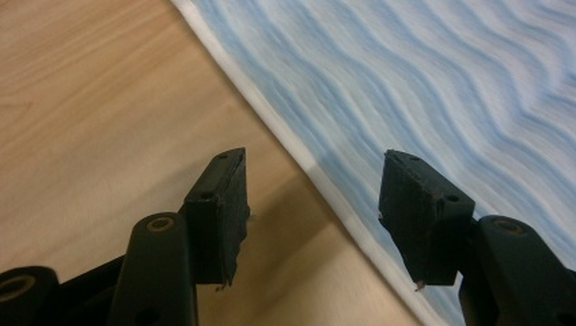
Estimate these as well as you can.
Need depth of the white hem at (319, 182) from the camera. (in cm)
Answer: Depth: 13.5 centimeters.
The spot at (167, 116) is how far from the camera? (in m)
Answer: Estimated at 0.136 meters.
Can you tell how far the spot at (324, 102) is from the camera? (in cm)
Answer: It's 14.3 centimeters away.
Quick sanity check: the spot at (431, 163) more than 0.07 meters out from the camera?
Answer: Yes
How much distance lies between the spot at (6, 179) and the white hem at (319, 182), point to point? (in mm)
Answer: Best guess: 135 millimeters.
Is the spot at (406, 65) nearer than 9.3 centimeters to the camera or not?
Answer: No
